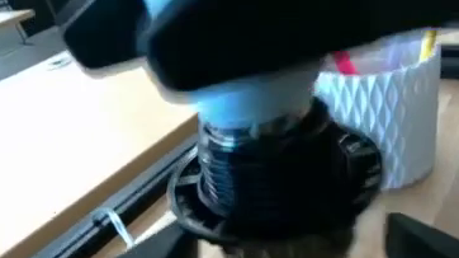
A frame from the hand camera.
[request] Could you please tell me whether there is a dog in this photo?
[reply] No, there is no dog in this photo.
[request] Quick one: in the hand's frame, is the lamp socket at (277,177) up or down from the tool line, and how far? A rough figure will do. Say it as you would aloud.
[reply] two centimetres up
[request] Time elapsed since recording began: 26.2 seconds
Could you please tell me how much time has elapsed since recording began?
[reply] 26.2 seconds have elapsed since recording began.
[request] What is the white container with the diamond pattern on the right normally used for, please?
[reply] Holding pens or similar items
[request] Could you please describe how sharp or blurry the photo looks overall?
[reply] Rather blurry and soft
